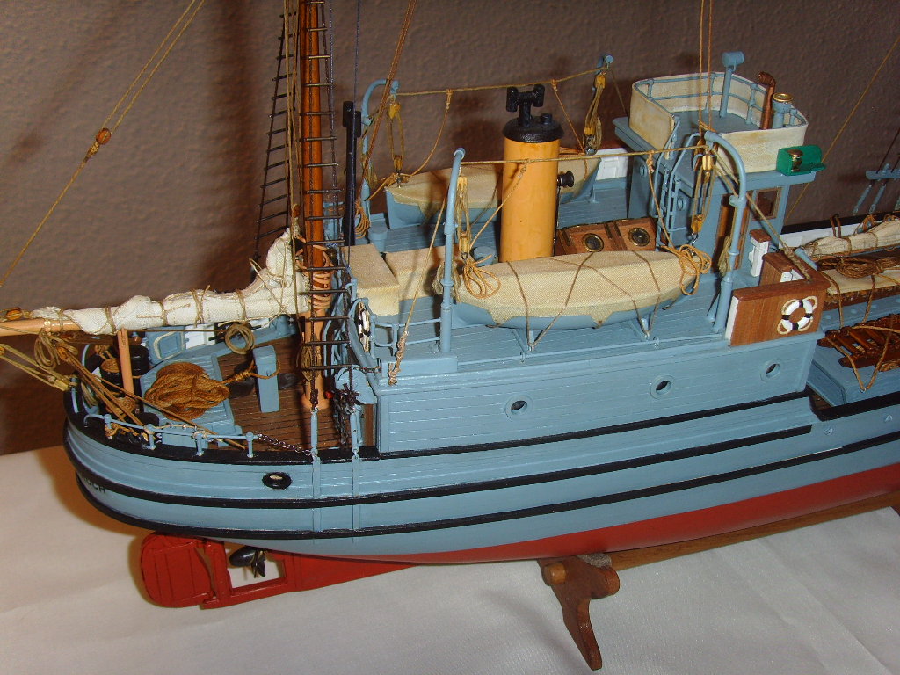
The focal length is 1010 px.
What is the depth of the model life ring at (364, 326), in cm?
45.3
